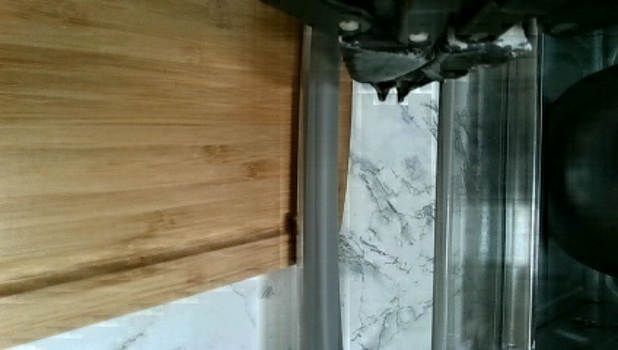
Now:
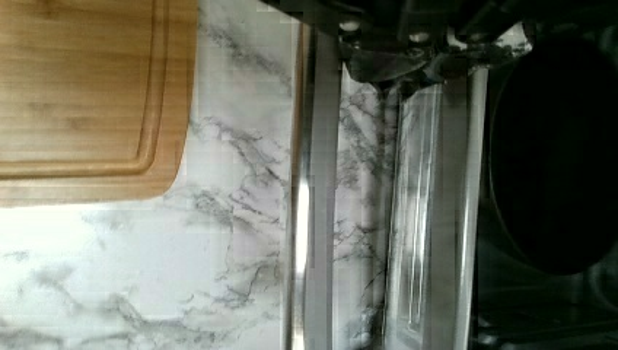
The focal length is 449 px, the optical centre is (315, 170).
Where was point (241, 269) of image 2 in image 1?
[371, 322]
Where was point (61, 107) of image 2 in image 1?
[238, 147]
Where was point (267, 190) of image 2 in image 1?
[388, 226]
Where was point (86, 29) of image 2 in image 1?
[261, 42]
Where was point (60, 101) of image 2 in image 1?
[237, 139]
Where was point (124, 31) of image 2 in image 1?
[295, 45]
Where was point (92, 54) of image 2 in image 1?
[267, 75]
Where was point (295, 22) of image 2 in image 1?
hidden
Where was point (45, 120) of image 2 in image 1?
[222, 167]
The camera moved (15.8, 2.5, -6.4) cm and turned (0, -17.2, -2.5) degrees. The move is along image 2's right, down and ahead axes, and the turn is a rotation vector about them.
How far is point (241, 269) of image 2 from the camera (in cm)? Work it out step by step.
Same point in image 1: (371, 322)
Lens distortion: small
Corrected for the turn = (371, 322) rotated by (0, 17.2, 2.5) degrees = (510, 341)
Parallax in x = 510 - 241 = 269 px
Pixels from centre = 510 - 315 = 195 px
Depth = (focal length * move right - pixels from centre * move ahead) / parallax = (449 * 15.8 - 195 * (-6.4)) / 269 = (7094.2 - (-1248)) / 269 = 8342.2 / 269 = 31.0 cm
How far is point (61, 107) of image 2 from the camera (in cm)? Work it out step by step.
Same point in image 1: (238, 147)
Lens distortion: small
Corrected for the turn = (238, 147) rotated by (0, 17.2, 2.5) degrees = (375, 147)
Parallax in x = 375 - 61 = 314 px
Pixels from centre = 375 - 315 = 60 px
Depth = (focal length * move right - pixels from centre * move ahead) / parallax = (449 * 15.8 - 60 * (-6.4)) / 314 = (7094.2 - (-384)) / 314 = 7478.2 / 314 = 23.8 cm
